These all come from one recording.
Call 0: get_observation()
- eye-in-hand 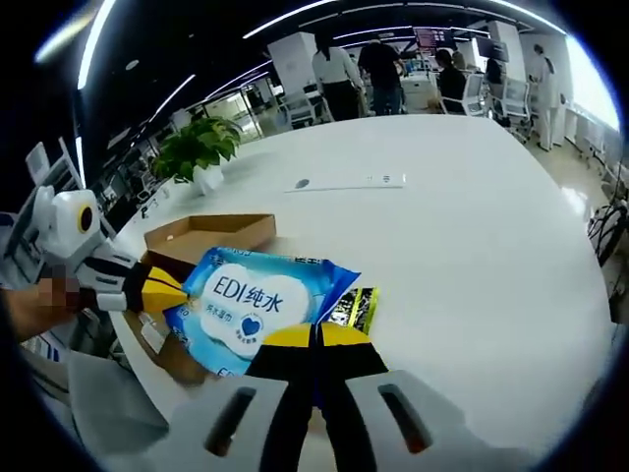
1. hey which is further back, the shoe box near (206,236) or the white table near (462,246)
The shoe box.
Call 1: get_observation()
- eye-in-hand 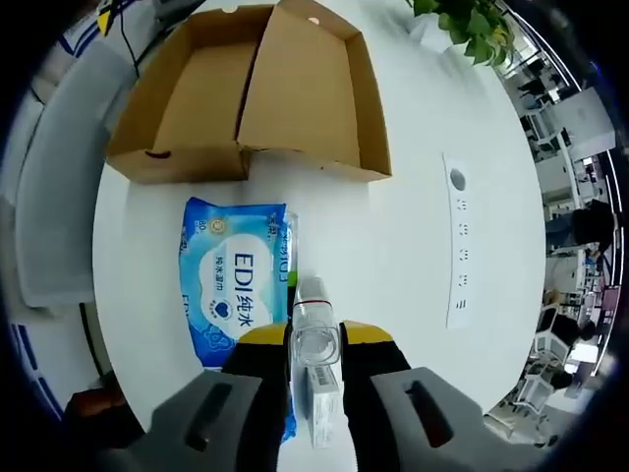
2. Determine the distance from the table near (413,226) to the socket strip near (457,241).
Roughly 0.097 meters.
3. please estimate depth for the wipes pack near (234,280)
Roughly 0.181 meters.
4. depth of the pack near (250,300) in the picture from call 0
Roughly 0.152 meters.
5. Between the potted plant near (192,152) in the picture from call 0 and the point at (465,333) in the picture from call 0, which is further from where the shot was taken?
The potted plant near (192,152) in the picture from call 0.
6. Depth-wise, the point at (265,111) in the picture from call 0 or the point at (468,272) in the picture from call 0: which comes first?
The point at (468,272) in the picture from call 0.
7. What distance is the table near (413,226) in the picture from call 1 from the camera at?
Roughly 0.260 meters.
